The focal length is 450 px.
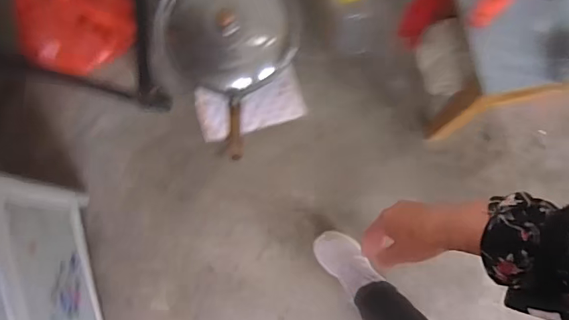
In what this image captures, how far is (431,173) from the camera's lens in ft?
3.70

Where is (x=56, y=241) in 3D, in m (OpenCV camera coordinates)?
(-0.464, 0.167, 0.925)

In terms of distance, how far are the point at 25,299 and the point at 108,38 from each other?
0.66 meters

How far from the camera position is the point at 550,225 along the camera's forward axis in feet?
1.07

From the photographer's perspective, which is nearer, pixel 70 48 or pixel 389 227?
pixel 389 227

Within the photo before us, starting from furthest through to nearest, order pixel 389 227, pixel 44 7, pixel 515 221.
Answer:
pixel 44 7 → pixel 389 227 → pixel 515 221

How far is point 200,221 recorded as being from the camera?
3.711 ft

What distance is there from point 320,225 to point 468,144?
1.381ft

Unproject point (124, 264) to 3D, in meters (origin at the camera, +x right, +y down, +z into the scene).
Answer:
(-0.403, 0.266, 1.137)

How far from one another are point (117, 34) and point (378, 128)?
0.69 m

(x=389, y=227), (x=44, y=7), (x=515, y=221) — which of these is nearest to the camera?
(x=515, y=221)

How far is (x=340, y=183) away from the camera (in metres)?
1.14

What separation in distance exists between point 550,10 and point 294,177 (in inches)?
25.39

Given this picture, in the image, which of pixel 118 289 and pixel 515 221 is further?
pixel 118 289

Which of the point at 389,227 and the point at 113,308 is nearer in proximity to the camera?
the point at 389,227

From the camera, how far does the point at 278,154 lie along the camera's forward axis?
1.14 meters

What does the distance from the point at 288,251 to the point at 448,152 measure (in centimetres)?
47.0

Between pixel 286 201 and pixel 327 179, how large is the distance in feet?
0.39

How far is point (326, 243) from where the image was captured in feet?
3.40

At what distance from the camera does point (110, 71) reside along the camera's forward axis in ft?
3.83

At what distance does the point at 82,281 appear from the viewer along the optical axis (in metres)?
0.98

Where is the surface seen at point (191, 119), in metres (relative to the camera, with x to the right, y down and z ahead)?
(-0.239, -0.103, 1.172)

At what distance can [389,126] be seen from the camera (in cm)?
113.7
